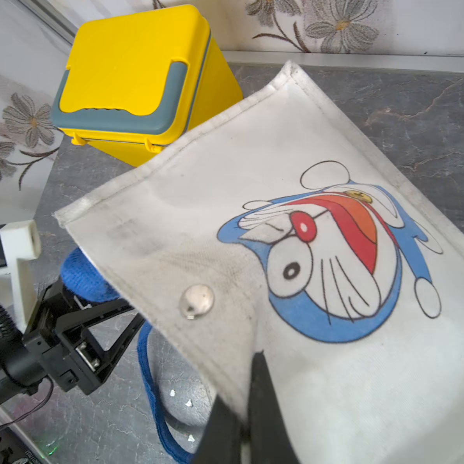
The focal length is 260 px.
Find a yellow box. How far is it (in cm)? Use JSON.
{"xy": [149, 79], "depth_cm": 30.0}
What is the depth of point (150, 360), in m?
0.41
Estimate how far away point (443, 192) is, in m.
0.31
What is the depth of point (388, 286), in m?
0.18
